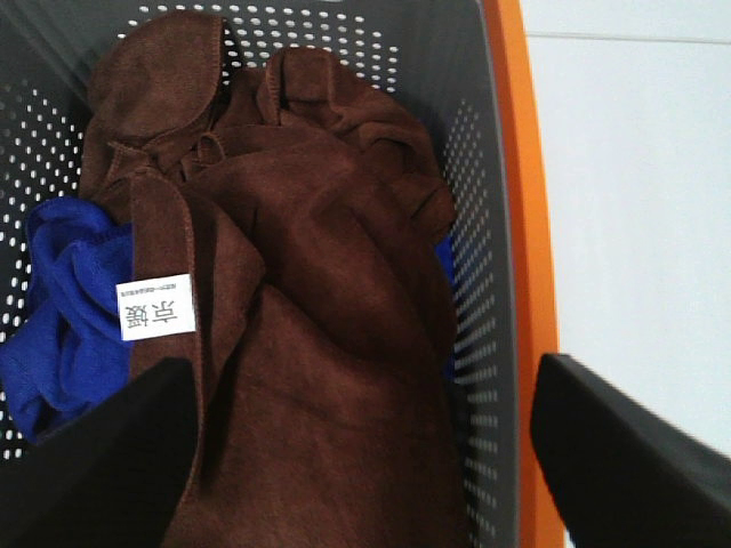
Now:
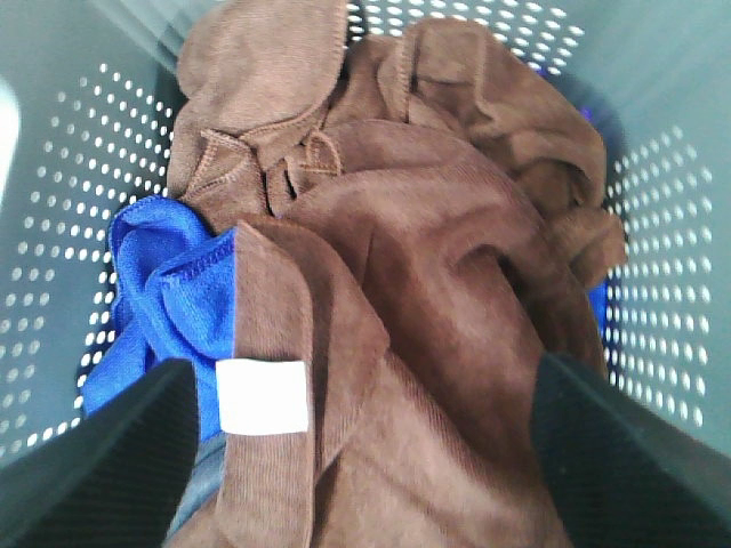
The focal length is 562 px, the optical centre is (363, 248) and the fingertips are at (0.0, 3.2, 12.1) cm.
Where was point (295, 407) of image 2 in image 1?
[183, 312]
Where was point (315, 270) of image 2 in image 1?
[201, 215]
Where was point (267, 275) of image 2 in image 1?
[157, 210]
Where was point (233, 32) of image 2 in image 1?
[132, 54]
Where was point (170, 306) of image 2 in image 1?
[79, 269]
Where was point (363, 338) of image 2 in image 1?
[241, 260]
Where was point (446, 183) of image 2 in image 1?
[306, 156]
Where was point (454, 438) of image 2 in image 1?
[324, 341]
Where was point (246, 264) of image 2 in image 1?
[140, 206]
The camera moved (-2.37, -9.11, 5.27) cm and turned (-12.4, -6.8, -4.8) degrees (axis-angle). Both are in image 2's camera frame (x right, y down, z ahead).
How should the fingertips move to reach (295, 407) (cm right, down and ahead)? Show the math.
Match in image 1: (183, 312)
Lens distortion: small
With the camera's turn undone = (183, 312) rotated by (12.4, 6.8, 4.8) degrees = (255, 178)
Disparity in y = 178 - 407 = -229 px
Pixels from centre = 178 - 248 = -70 px
Depth = (focal length × move down - pixels from centre × move ahead) / disparity = (562 × (-9.11) - (-70) × 5.27) / (-229) = (-5119.82 - (-368.9)) / (-229) = -4750.92 / (-229) = 20.7 cm
Right of the camera = (x - centre x) × depth / focal length = (295 - 363) × 20.7 / 562 = -2.5 cm
Down from the camera = (y - centre y) × depth / focal length = (407 - 248) × 20.7 / 562 = 5.9 cm
Offset = (right, down, depth) - fingertips = (-2.5, 5.9, 20.7) - (0.0, 3.2, 12.1) = (-2.5, 2.7, 8.6) cm
Would closing now pinch that exact spot? no
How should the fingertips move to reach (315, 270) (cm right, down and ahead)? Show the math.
Match in image 1: (201, 215)
Lens distortion: small
With the camera's turn undone = (201, 215) rotated by (12.4, 6.8, 4.8) degrees = (275, 81)
Disparity in y = 81 - 270 = -189 px
Pixels from centre = 81 - 248 = -167 px
Depth = (focal length × move down - pixels from centre × move ahead) / disparity = (562 × (-9.11) - (-167) × 5.27) / (-189) = (-5119.82 - (-880.09)) / (-189) = -4239.73 / (-189) = 22.4 cm
Right of the camera = (x - centre x) × depth / focal length = (315 - 363) × 22.4 / 562 = -1.9 cm
Down from the camera = (y - centre y) × depth / focal length = (270 - 248) × 22.4 / 562 = 0.9 cm
Offset = (right, down, depth) - fingertips = (-1.9, 0.9, 22.4) - (0.0, 3.2, 12.1) = (-1.9, -2.3, 10.3) cm
Would closing now pinch that exact spot? no
